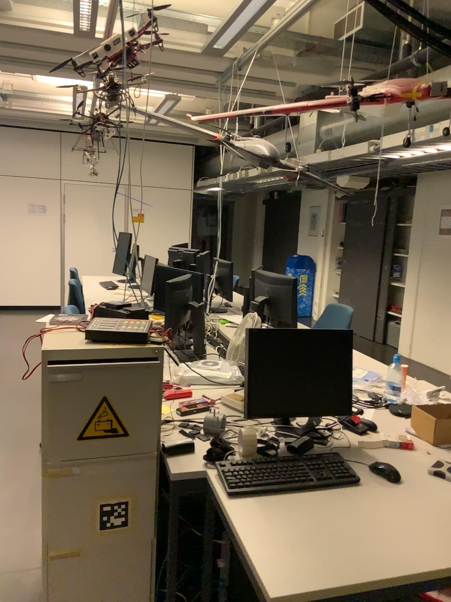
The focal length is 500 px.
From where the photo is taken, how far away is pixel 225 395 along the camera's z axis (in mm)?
2350

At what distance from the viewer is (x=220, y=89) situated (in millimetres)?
4152

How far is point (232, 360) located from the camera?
2.77m

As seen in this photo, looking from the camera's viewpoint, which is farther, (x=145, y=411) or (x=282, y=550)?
(x=145, y=411)

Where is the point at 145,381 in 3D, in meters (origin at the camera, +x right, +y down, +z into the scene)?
(-0.27, 0.30, 1.74)

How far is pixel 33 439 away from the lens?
3.48 metres

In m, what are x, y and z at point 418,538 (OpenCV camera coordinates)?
(0.53, 0.66, 1.36)

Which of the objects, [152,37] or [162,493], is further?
[152,37]

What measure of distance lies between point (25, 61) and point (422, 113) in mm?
3119

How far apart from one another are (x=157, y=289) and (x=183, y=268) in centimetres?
79

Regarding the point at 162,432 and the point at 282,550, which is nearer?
the point at 282,550

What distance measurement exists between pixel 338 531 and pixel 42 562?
43.3 inches

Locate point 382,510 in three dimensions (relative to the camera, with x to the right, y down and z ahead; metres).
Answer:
(0.47, 0.64, 1.48)

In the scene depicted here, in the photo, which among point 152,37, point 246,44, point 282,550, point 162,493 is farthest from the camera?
point 246,44

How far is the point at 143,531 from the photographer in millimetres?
1837

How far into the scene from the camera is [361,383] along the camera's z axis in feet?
8.78

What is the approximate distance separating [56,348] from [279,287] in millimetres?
1735

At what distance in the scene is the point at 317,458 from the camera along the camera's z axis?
5.77 ft

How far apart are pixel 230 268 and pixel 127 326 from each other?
2916mm

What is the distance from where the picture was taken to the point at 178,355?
280 centimetres

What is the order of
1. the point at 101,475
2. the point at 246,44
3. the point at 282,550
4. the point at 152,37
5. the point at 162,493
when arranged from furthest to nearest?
1. the point at 246,44
2. the point at 152,37
3. the point at 162,493
4. the point at 101,475
5. the point at 282,550

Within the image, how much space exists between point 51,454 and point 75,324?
1.59ft

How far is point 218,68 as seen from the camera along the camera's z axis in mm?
4051
